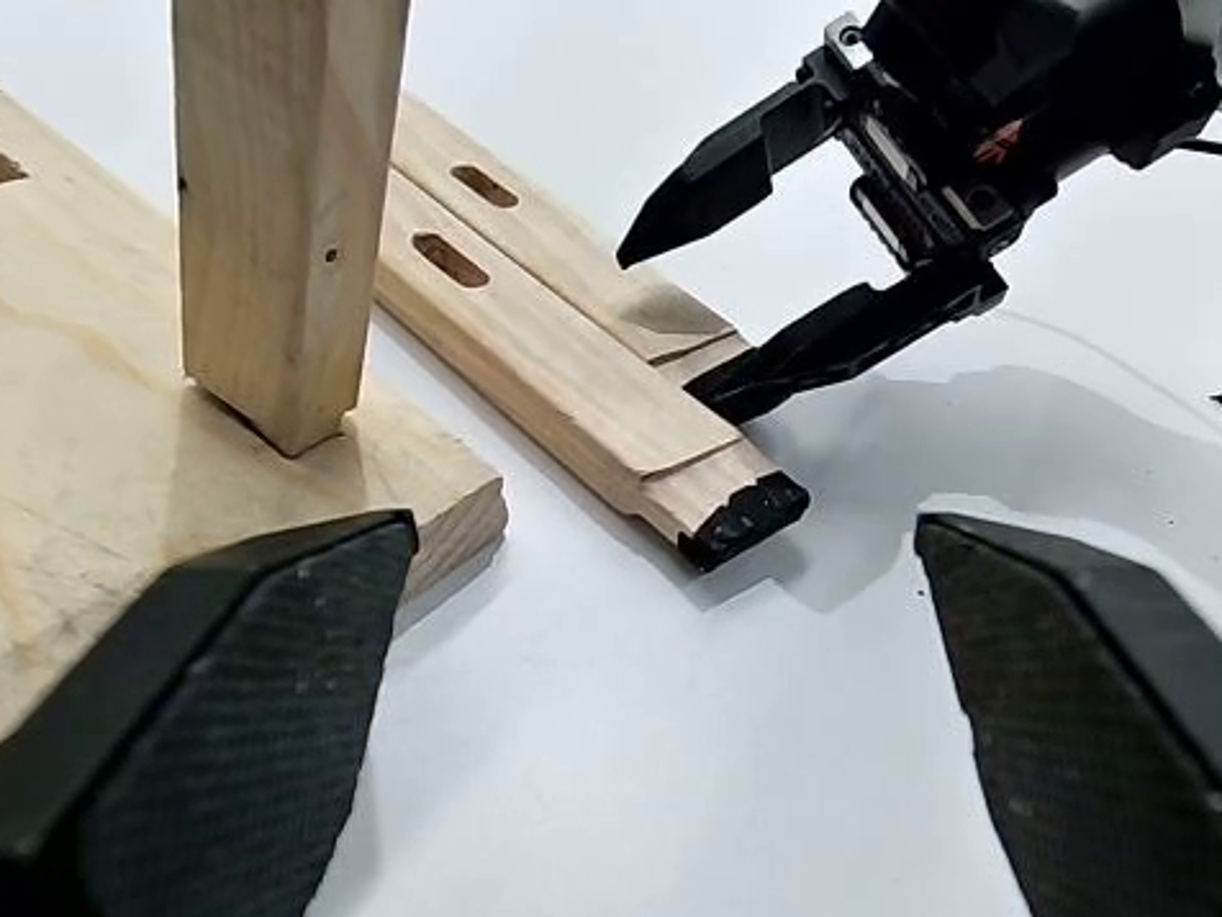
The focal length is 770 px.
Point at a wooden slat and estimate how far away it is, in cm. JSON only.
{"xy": [293, 29], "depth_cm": 11.4}
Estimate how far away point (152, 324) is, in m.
0.19
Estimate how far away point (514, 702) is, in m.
0.17
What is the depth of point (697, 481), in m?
0.20
